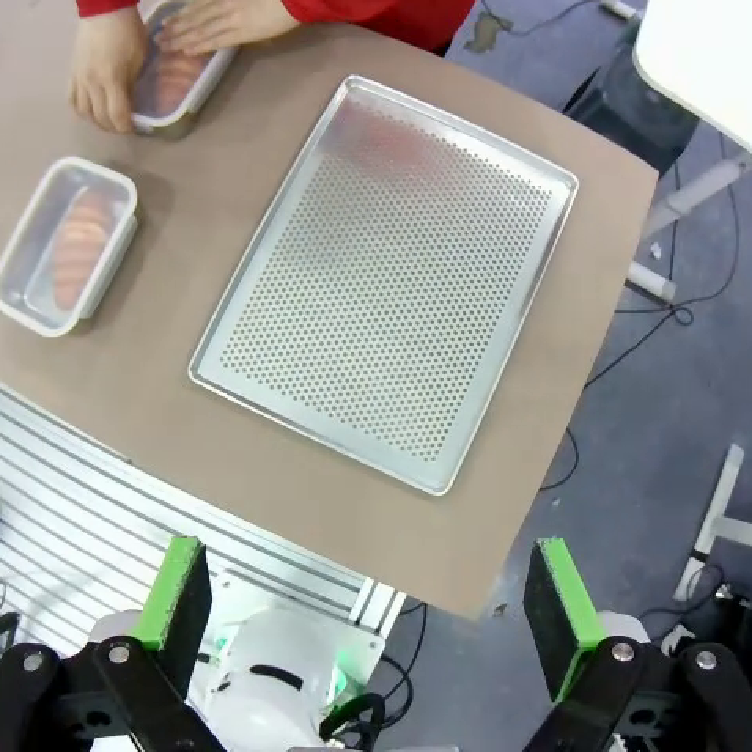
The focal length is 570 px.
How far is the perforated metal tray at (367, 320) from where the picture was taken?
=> about 61.1 centimetres
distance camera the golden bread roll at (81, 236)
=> about 58.2 centimetres
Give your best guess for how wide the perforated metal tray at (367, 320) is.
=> about 30.9 centimetres
